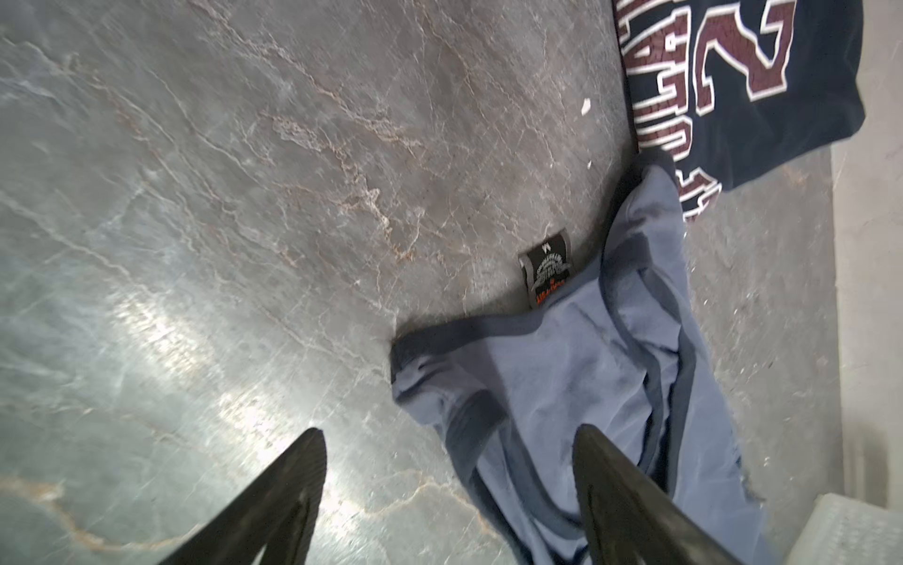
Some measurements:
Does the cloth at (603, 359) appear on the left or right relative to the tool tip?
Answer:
right
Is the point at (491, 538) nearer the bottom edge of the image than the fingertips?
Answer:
yes
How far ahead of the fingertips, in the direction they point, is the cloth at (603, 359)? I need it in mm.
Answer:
126
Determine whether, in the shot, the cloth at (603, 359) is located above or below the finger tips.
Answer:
above
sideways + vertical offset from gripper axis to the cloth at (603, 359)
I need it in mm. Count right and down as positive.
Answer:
(119, 75)
